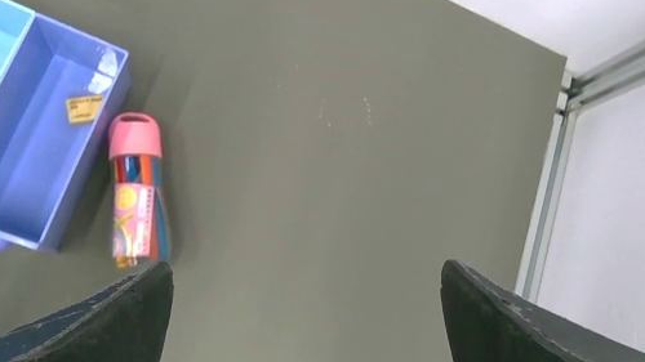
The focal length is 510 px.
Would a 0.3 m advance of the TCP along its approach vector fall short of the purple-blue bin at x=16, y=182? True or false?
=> false
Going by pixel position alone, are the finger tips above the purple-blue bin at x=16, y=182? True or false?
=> false
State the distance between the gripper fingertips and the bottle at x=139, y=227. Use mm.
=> 292
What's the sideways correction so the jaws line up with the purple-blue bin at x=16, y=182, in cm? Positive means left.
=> 25.2
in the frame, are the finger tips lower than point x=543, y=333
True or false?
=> false
